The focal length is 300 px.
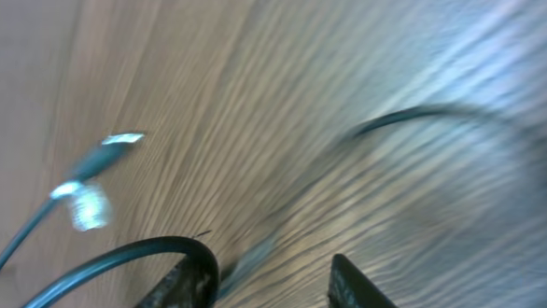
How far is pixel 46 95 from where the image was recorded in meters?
0.47

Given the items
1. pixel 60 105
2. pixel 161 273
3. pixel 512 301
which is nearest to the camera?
pixel 512 301

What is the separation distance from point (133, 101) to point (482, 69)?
31.6cm

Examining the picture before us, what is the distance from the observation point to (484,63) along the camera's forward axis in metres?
0.14

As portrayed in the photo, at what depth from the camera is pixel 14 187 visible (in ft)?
1.92

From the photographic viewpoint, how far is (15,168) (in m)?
0.55

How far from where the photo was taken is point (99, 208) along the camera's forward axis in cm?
41.5

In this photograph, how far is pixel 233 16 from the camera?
0.752ft

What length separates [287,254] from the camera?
0.22 m

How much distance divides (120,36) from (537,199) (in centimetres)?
38.0

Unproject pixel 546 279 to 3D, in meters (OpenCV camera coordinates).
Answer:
(0.121, 0.056, 0.131)

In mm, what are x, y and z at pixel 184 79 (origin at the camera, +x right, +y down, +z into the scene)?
(-80, -66, 272)

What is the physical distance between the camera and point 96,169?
407 millimetres

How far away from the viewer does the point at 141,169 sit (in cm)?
33.4

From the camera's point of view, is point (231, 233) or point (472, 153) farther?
point (231, 233)

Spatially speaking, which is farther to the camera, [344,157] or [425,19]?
[344,157]

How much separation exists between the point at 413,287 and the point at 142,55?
31.1 centimetres

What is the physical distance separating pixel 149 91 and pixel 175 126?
0.182ft

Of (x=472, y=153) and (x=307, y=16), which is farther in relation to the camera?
(x=307, y=16)

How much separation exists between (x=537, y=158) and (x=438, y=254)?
65 mm

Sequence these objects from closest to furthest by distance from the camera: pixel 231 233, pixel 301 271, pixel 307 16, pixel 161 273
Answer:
pixel 307 16, pixel 301 271, pixel 231 233, pixel 161 273

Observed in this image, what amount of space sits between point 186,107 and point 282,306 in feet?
0.61

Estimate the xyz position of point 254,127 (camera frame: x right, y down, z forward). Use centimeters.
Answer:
(-1.4, -2.0, 22.7)
